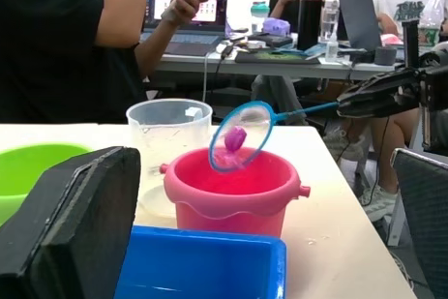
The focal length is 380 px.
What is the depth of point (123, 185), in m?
0.09
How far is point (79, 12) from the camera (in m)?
0.87
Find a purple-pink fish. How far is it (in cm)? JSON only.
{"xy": [234, 136], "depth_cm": 35.3}
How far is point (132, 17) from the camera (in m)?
0.91
